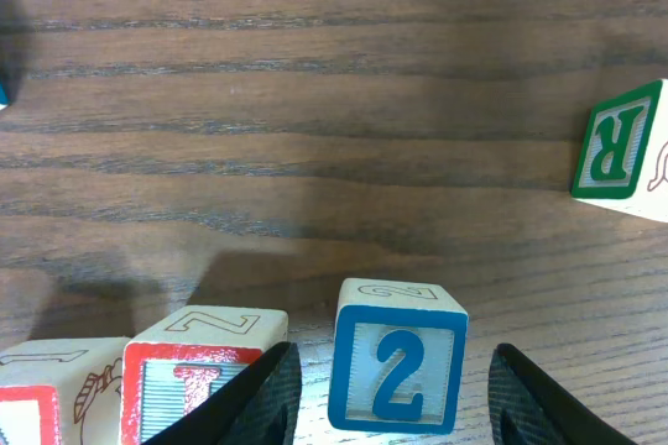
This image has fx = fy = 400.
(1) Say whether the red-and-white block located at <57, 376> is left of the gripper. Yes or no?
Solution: Yes
